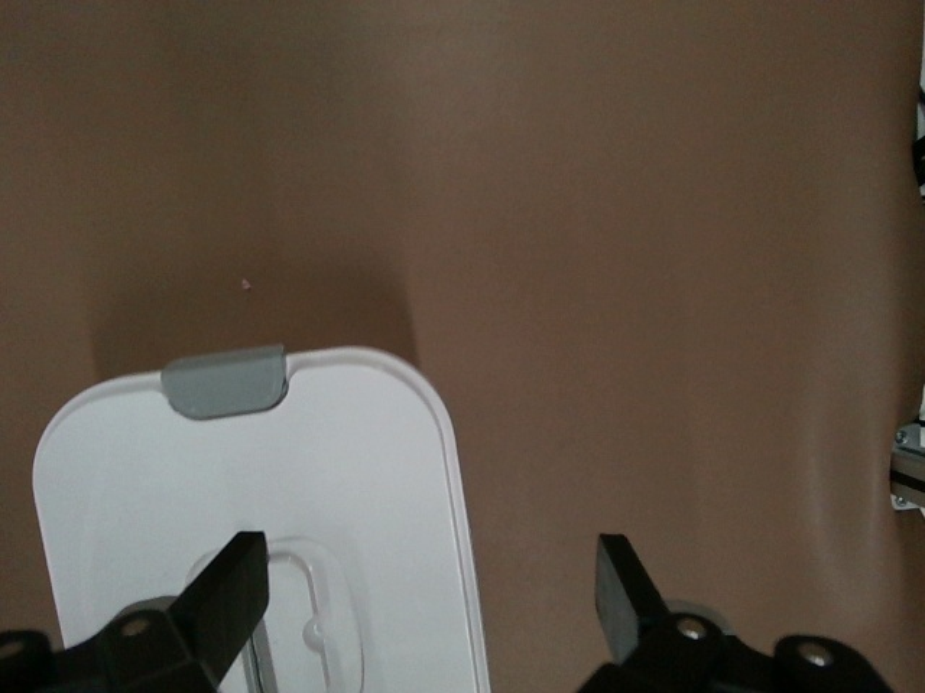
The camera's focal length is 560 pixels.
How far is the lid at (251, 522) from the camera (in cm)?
31.2
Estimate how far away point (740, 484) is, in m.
0.504
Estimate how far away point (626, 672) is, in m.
0.086
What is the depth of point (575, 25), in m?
0.453
